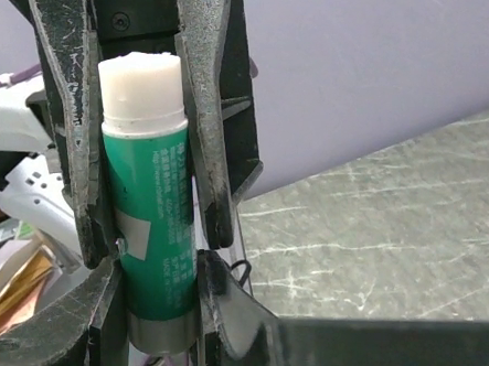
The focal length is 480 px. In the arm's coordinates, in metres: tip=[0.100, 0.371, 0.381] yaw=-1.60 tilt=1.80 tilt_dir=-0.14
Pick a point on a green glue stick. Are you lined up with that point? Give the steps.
Green glue stick: pixel (139, 76)
Going straight down, the gripper lands at: (170, 258)
Error right in the image: about 0.023 m (as if seen from straight overhead; perspective puts the point's pixel left of the landing spot)
Error up in the image: about -0.017 m (as if seen from straight overhead; perspective puts the point's pixel above the landing spot)
Image right, in the arm's axes = (cos(yaw), sin(yaw)) = (cos(-1.60), sin(-1.60)) = (-0.029, -1.000)
Image up, in the arm's axes = (-sin(yaw), cos(yaw)) = (1.000, -0.029)
Move = error right * image right + error up * image up = 0.023 * (-0.029, -1.000) + (-0.017) * (1.000, -0.029) = (-0.018, -0.023) m
New position = tip + move = (0.100, 0.371) + (-0.018, -0.023) = (0.082, 0.348) m
Length of the move = sqrt((-0.018)^2 + (-0.023)^2) = 0.029 m
Lined up (within 0.02 m)? 0.029 >= 0.02, so no
